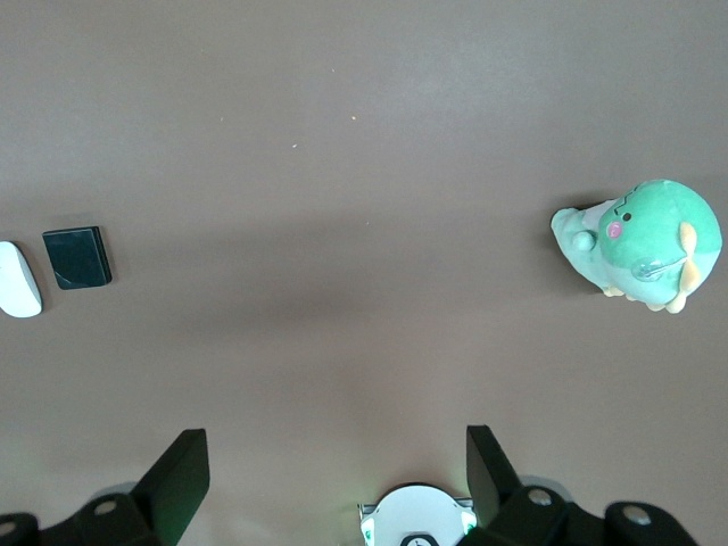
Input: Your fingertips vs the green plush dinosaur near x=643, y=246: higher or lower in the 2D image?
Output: Lower
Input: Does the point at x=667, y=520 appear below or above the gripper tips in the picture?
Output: Below
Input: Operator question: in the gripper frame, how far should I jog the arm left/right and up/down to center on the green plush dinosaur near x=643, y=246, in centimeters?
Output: Right 27.9 cm / up 5.7 cm
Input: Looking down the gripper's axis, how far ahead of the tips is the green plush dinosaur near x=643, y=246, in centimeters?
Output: 26.1 cm
